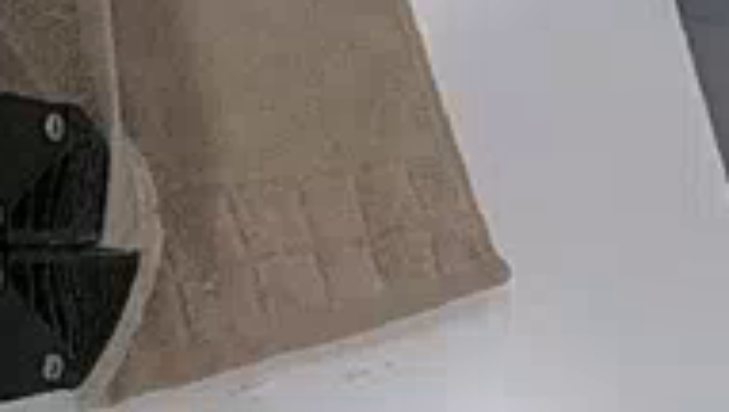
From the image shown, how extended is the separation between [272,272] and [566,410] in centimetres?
15.7

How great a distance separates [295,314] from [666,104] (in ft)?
0.891

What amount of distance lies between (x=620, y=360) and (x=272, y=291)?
0.187 metres

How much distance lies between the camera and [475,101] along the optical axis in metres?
0.412

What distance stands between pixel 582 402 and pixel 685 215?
0.137m

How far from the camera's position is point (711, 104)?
1.806 metres

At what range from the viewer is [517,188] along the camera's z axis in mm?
408

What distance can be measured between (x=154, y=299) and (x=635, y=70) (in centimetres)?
30.9

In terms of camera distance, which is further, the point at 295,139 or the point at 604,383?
the point at 604,383

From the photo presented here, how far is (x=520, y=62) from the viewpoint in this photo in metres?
0.434

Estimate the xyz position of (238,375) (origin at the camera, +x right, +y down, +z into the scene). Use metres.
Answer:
(-0.047, 0.065, 0.316)

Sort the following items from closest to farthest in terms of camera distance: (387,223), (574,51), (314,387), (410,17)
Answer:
(314,387) → (387,223) → (410,17) → (574,51)

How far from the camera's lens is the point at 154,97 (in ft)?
1.076

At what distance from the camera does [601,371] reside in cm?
39.8

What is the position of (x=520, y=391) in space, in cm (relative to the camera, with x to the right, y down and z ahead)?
(7.2, 8.5, 37.3)

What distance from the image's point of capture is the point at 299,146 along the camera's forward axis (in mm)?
353

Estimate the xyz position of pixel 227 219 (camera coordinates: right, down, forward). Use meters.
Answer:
(-0.053, 0.005, 0.327)

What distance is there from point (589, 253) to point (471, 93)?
0.101 m

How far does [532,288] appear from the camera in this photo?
394mm

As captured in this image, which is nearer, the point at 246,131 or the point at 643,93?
the point at 246,131

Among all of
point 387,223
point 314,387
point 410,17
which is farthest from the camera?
point 410,17

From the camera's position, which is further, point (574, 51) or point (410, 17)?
point (574, 51)

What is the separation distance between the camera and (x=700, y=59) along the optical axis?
72.13 inches
